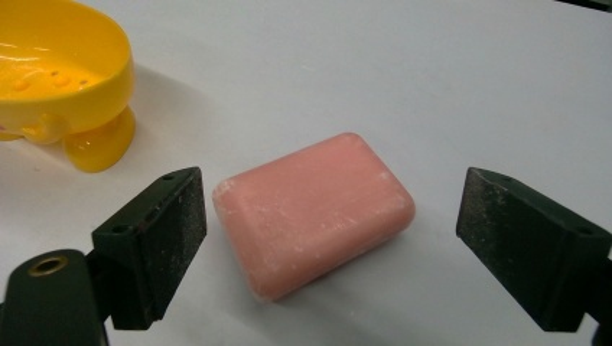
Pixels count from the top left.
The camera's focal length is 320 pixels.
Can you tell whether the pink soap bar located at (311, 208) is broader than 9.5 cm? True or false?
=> false
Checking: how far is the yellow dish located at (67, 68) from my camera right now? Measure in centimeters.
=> It's roughly 18 cm from the lens.
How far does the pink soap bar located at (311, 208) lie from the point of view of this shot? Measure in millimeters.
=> Looks like 128 mm.
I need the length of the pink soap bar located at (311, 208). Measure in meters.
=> It's 0.07 m long.
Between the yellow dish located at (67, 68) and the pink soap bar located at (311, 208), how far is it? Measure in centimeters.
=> roughly 16 cm
